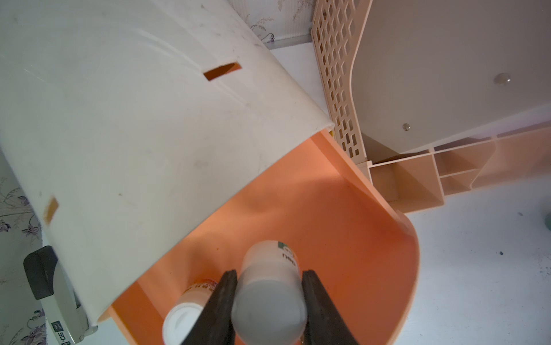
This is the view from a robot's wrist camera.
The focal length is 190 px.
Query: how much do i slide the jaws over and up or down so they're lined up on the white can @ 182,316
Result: To point right at the white can @ 182,316, I need to shift 5.6 cm left and 4.3 cm down.
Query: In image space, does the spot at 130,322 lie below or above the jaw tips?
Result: The spot at 130,322 appears below the jaw tips in the photo.
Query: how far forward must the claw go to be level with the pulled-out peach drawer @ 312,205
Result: The gripper's remaining advance to be level with the pulled-out peach drawer is 6.6 cm.
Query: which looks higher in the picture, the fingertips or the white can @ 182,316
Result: In the picture, the fingertips appear higher than the white can @ 182,316.
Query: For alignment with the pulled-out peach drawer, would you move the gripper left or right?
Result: The pulled-out peach drawer lies to the gripper's right.
